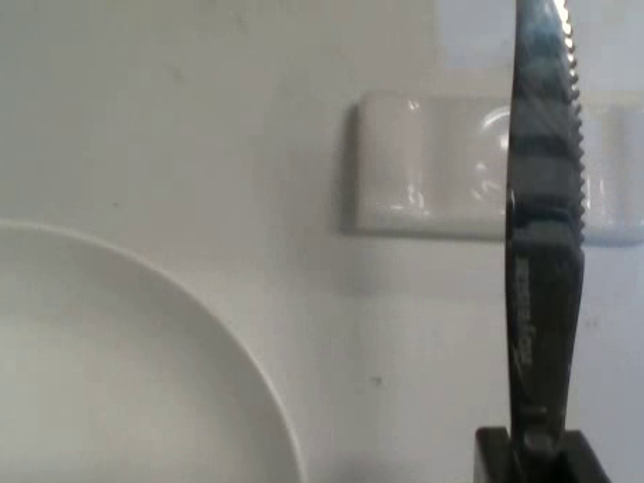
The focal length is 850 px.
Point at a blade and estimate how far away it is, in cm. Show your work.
Position in the image: (543, 231)
Edges: (506, 221), (581, 221)
Apparent size = 581 − 506 = 75 px
True size ≈ 1.5 cm
Distance from the camera = focal length × true size / apparent size = 850 × 1.5 / 75 = 17.0 cm
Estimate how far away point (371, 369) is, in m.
0.277
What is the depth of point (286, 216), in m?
0.275
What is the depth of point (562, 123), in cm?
16.8
